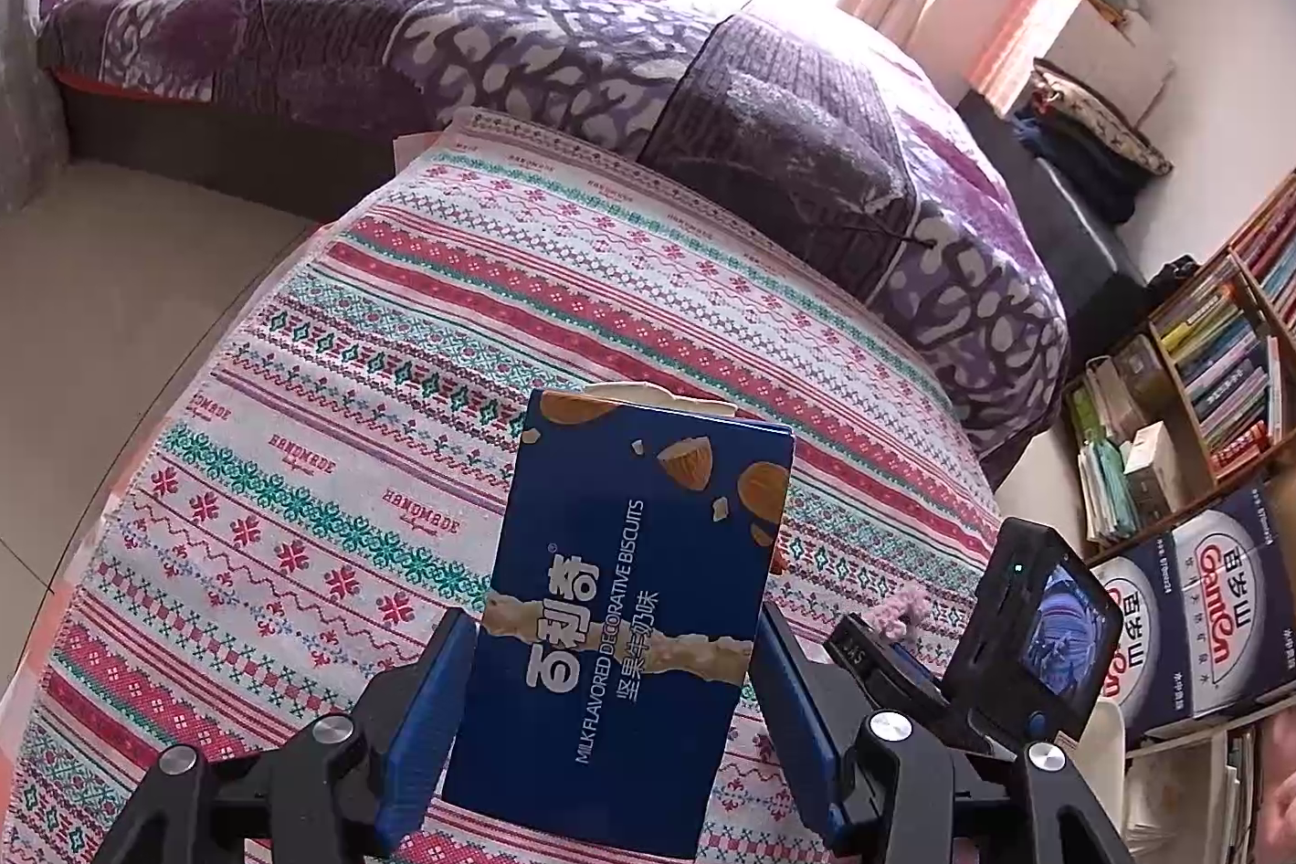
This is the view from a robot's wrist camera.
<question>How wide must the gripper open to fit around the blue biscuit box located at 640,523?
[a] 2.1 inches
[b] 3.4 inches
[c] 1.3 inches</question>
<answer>[a] 2.1 inches</answer>
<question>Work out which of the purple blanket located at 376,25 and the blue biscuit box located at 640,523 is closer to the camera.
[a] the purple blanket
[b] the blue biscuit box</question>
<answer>[b] the blue biscuit box</answer>
